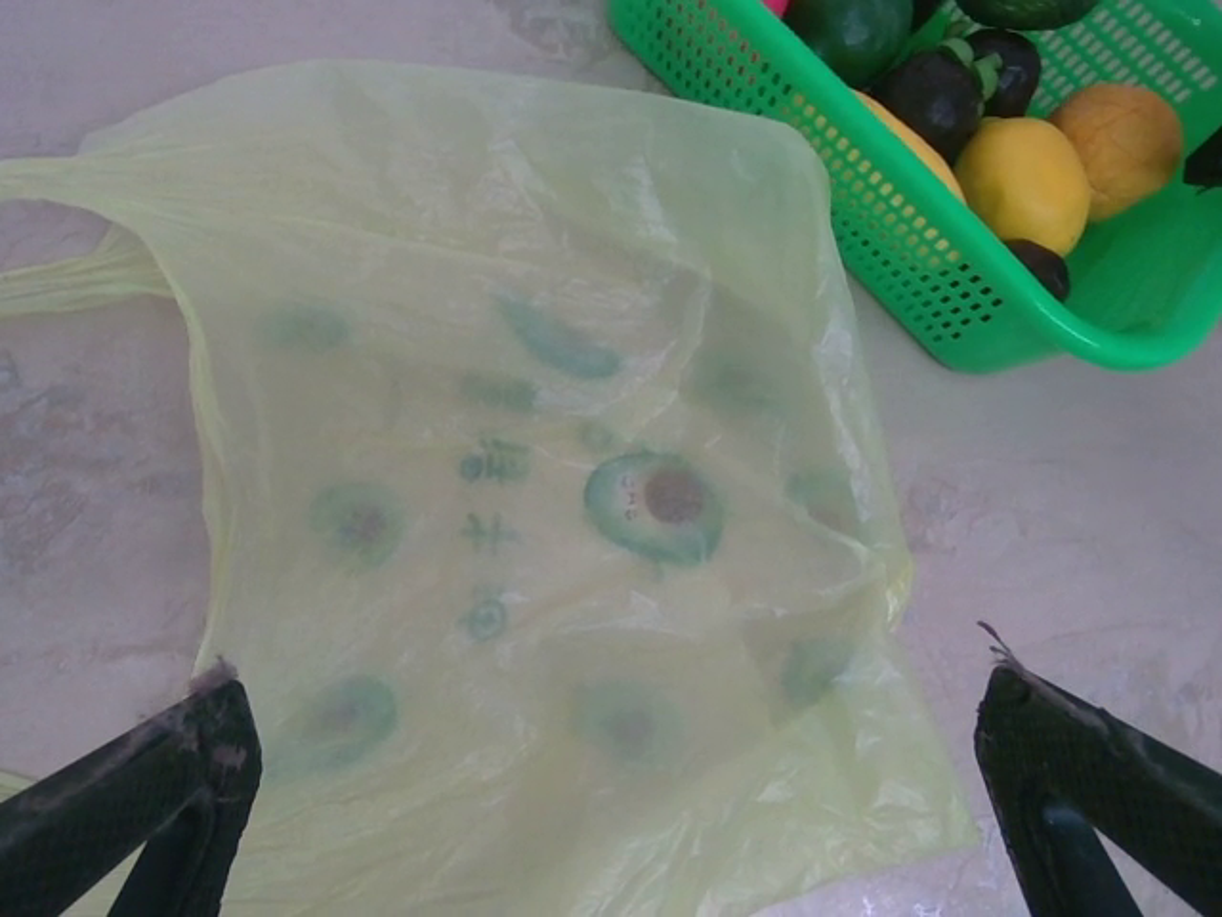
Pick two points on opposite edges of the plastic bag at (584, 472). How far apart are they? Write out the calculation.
True size ≈ 28.0 cm
Endpoints: (213, 556), (871, 409)
Apparent size = sqrt((871 - 213)^2 + (556 - 409)^2) = 674 px
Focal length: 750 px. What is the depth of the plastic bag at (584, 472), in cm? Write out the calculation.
Depth = focal length * true size / apparent size = 750 * 28.0 / 674 = 31.2 cm
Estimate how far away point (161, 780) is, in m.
0.075
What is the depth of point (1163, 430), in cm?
43.4
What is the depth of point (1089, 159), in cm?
41.3
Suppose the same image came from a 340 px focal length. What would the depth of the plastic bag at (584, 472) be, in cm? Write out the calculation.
Depth = focal length * true size / apparent size = 340 * 28.0 / 674 = 14.1 cm
